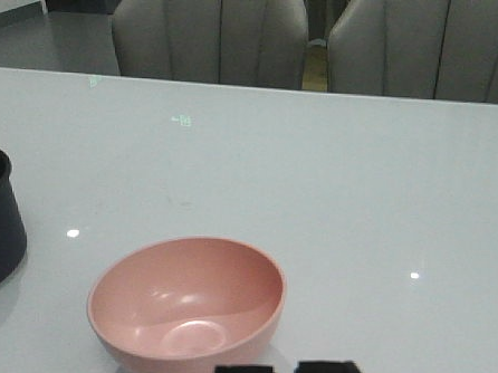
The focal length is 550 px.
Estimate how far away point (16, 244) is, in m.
0.488
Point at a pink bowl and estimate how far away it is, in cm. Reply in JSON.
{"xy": [188, 306], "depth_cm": 43.6}
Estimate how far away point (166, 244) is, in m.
0.432
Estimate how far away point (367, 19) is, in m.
1.176
